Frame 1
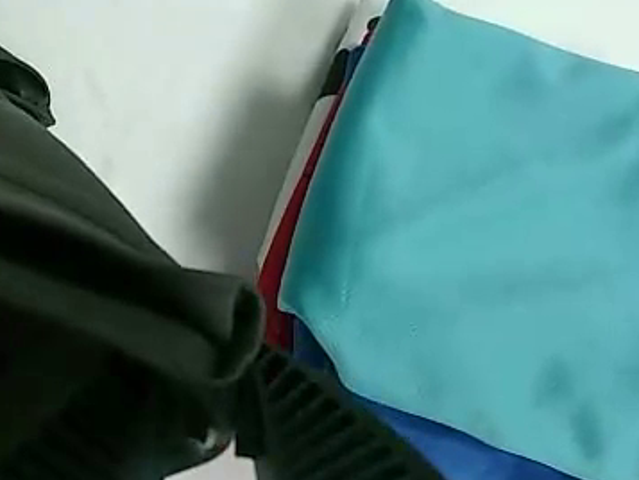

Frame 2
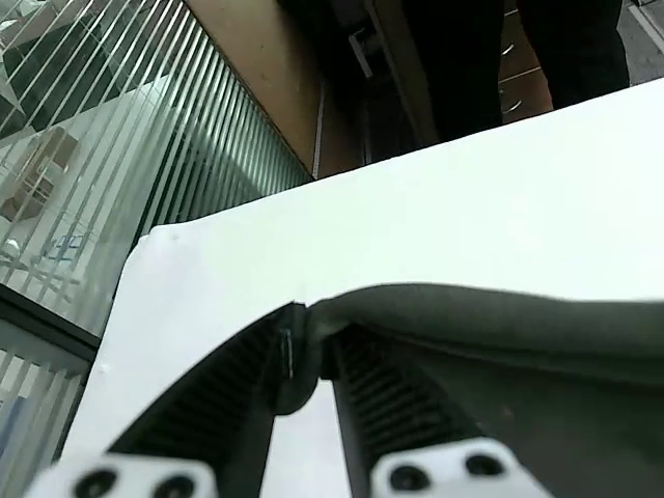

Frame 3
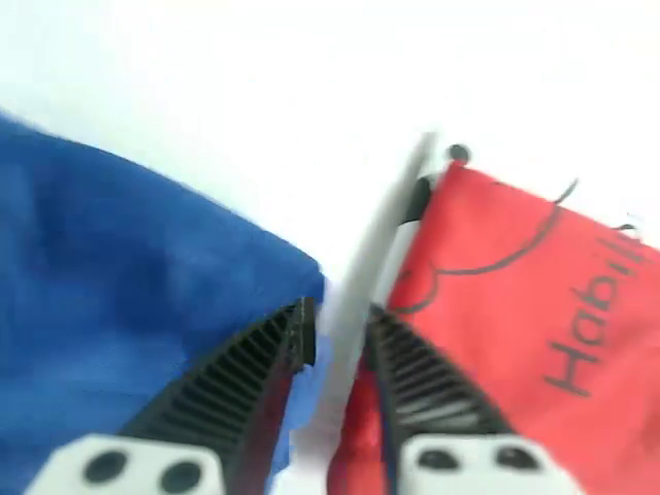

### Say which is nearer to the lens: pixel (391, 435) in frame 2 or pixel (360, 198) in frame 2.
pixel (391, 435) in frame 2

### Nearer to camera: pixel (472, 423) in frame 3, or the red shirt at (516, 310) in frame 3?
pixel (472, 423) in frame 3

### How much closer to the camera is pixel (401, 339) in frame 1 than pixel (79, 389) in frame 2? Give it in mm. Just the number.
398

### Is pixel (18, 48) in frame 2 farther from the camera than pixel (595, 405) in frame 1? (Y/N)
Y

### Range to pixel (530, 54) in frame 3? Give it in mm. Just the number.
223

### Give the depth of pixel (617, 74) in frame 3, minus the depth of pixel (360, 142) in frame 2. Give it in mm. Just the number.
-1658

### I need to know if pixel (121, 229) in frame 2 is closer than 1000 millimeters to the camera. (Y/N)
Y

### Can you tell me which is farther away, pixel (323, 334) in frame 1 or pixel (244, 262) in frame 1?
pixel (244, 262) in frame 1

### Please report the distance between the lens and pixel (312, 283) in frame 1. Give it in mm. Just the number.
232

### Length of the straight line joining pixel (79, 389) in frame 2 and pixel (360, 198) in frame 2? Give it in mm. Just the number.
452

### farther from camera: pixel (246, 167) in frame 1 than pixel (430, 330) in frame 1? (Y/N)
Y

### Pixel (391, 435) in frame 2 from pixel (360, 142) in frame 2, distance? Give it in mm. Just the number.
1865

